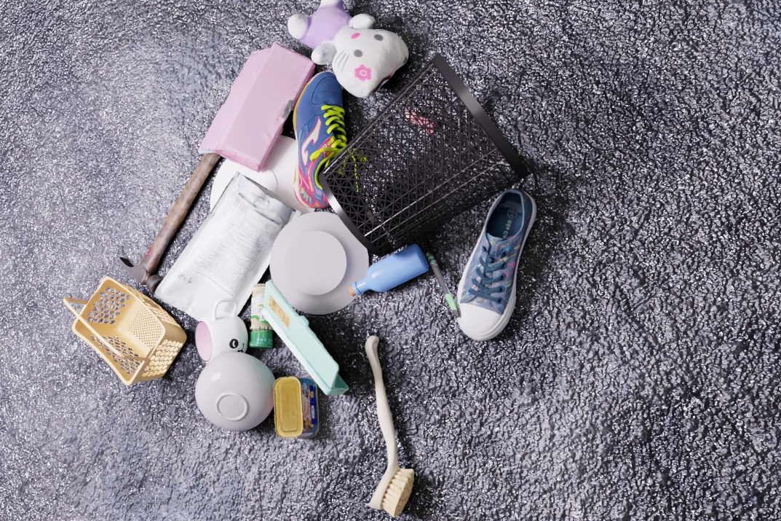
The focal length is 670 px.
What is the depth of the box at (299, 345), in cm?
106.3
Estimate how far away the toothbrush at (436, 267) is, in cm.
103.5
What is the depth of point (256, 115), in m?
1.18
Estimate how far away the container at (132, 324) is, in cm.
120.2
